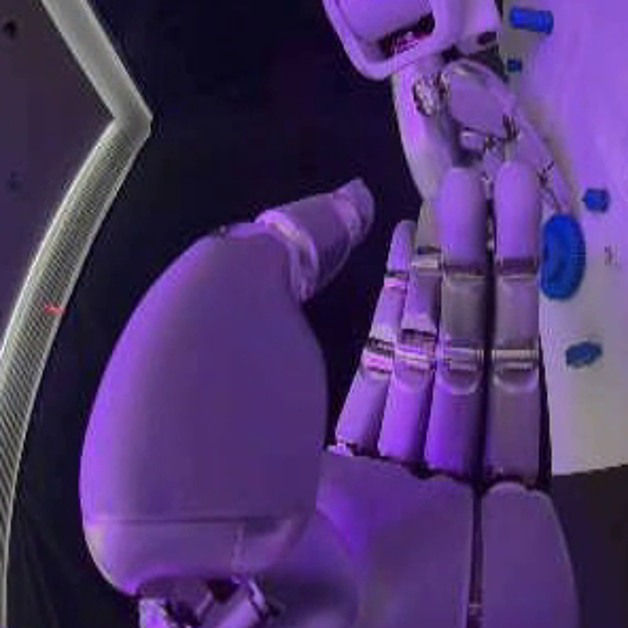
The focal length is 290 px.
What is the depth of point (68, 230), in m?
1.005
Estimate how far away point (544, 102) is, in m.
0.208
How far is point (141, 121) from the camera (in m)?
1.263
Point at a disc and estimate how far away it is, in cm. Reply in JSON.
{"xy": [563, 257], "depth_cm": 19.6}
